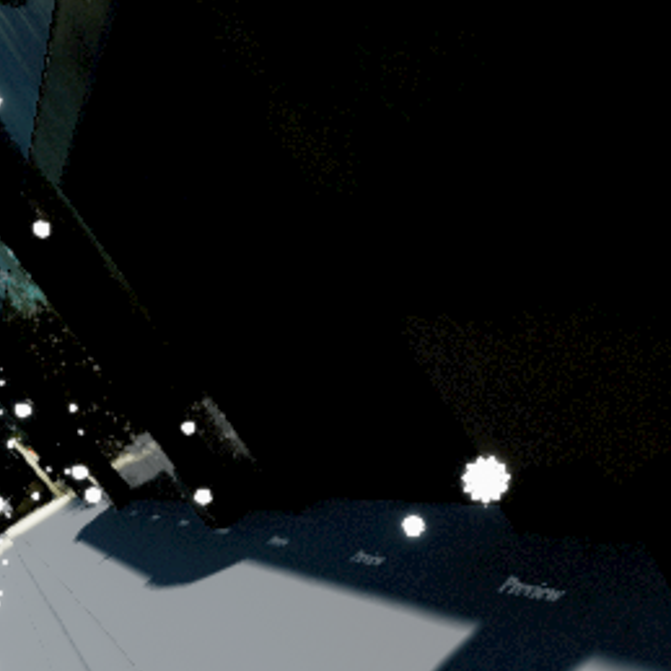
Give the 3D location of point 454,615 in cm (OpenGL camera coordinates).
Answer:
(79, -186, -523)

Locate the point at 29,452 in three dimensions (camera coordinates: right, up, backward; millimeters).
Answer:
(-11377, -4927, -35304)

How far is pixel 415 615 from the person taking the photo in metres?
5.57

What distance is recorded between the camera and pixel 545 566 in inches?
199

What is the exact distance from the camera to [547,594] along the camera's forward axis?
15.4 feet

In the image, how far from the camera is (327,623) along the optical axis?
6.44m

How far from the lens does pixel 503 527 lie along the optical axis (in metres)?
6.02

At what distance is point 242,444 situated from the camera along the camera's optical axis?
34.5ft

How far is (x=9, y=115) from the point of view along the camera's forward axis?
10.1 m

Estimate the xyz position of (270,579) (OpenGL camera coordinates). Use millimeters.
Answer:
(-585, -2506, -8426)

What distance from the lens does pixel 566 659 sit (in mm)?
3977

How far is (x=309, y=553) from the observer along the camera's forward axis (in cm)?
844
